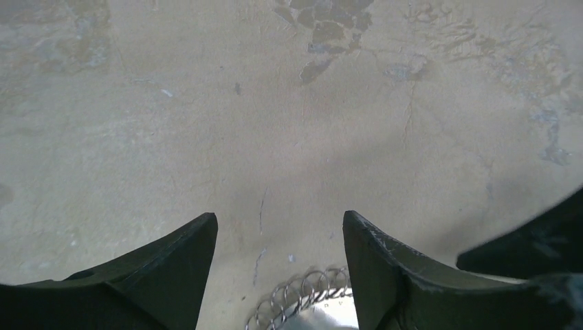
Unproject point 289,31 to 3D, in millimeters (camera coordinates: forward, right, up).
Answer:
(247, -5, 114)

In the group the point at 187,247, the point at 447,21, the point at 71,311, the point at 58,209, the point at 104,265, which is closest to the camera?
the point at 71,311

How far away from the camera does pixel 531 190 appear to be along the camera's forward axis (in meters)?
0.27

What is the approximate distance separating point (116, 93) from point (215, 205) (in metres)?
0.11

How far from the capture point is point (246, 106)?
9.12 inches

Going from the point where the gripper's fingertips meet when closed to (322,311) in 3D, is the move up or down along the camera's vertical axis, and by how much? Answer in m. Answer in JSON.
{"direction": "down", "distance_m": 0.083}

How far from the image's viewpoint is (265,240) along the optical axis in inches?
8.68

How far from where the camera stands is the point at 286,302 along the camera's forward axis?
0.711 feet

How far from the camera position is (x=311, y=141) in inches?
9.34

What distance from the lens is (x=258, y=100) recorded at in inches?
9.22

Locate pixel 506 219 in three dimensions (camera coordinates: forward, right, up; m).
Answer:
(0.260, 0.187, -0.046)

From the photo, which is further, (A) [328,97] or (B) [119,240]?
(A) [328,97]

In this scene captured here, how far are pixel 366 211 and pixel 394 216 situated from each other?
0.95 inches

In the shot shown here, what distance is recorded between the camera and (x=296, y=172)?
0.23 meters

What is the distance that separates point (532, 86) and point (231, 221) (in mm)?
310

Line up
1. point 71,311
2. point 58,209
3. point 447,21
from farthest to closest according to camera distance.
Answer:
point 447,21, point 58,209, point 71,311

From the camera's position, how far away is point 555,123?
0.932 ft

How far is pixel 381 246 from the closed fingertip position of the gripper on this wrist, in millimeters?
63

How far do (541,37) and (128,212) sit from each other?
41.0 centimetres

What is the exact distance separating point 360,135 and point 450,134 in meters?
0.09

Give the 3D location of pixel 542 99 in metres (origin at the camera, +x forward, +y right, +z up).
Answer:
(0.285, 0.240, 0.067)

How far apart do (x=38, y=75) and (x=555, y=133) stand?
0.44 meters

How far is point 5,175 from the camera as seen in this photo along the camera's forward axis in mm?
196

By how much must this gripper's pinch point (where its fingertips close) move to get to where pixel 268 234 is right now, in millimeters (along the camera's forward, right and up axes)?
(73, -13, -25)

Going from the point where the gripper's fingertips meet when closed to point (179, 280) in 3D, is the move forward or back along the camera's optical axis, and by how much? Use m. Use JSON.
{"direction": "back", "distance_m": 0.052}

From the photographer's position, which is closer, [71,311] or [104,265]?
[71,311]

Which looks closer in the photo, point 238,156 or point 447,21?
point 238,156
